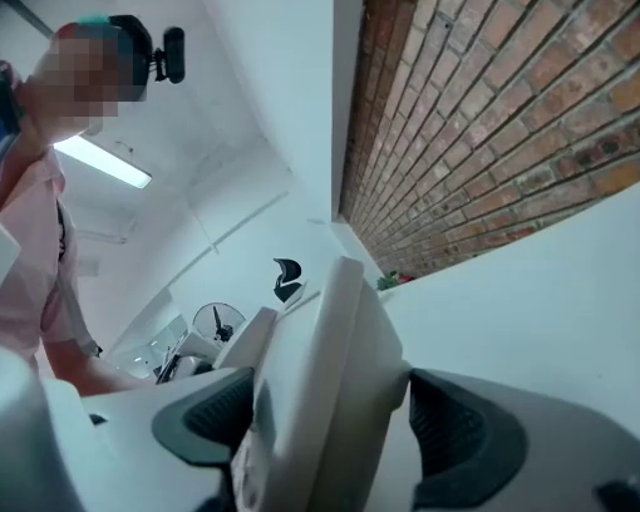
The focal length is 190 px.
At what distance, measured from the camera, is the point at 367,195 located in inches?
49.06

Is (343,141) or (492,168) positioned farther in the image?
(343,141)

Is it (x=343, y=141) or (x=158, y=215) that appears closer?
(x=343, y=141)

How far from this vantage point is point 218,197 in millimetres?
2468

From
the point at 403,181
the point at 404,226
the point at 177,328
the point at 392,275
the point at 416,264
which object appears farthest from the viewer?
the point at 177,328

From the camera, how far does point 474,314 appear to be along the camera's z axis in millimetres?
174

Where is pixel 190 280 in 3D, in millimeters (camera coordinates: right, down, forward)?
(-1813, 304, 2358)

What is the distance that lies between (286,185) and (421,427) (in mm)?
2627

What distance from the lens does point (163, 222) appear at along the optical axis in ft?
8.162

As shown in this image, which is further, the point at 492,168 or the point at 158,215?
the point at 158,215

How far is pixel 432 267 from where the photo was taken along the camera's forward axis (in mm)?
971

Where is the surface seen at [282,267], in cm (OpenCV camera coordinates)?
(-23.9, 7.5, 120.9)

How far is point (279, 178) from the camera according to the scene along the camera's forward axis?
2.453m

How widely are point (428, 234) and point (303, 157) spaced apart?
1181mm

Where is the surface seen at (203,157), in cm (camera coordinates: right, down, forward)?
(-161.7, -140.4, 232.9)

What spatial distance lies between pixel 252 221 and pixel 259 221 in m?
0.086

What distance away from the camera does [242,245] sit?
2.367m

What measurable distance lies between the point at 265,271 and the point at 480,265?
226.0cm

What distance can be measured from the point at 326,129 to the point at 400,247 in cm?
85.0

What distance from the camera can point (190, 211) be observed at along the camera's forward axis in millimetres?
2474

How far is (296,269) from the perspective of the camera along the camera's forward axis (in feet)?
4.380

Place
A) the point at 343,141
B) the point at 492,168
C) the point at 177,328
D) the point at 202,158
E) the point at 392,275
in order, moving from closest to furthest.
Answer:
1. the point at 492,168
2. the point at 343,141
3. the point at 392,275
4. the point at 202,158
5. the point at 177,328

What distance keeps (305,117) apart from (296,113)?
122mm
